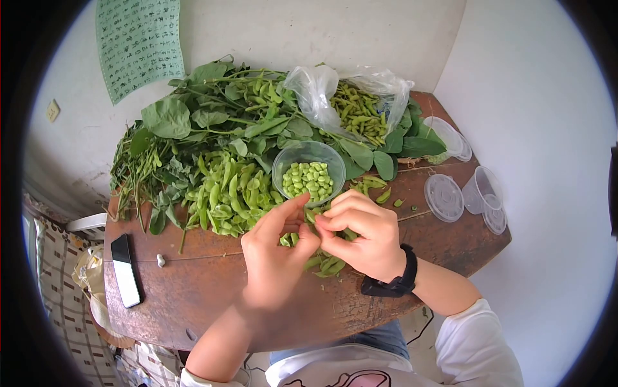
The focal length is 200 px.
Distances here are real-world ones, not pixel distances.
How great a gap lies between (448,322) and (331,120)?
1.364 feet

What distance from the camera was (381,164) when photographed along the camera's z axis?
1.239 ft

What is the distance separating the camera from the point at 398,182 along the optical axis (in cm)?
39.8

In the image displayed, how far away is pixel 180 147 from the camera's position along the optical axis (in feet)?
1.14

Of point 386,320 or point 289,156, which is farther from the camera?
point 289,156

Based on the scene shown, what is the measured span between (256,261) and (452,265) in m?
0.38

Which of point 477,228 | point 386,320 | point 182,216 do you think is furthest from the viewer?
point 477,228

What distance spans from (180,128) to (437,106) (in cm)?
75.9

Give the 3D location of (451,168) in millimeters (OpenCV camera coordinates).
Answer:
(332, -60, 433)

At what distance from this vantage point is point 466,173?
1.427 ft

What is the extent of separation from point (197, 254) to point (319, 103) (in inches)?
13.19

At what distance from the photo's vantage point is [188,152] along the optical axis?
1.078ft

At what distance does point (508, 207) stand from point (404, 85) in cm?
48.3

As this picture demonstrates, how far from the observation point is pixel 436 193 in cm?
39.1

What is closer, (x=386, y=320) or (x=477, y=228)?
(x=386, y=320)

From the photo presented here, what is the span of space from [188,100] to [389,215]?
37.4cm

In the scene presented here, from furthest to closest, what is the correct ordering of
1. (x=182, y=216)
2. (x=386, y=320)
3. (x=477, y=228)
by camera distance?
(x=477, y=228) > (x=182, y=216) > (x=386, y=320)

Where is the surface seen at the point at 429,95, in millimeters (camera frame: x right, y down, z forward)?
(393, -358, 591)

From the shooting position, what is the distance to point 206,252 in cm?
29.2

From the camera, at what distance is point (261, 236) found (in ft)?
0.62

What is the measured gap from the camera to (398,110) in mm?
407

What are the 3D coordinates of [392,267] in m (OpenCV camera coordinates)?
(0.082, 0.088, 0.212)
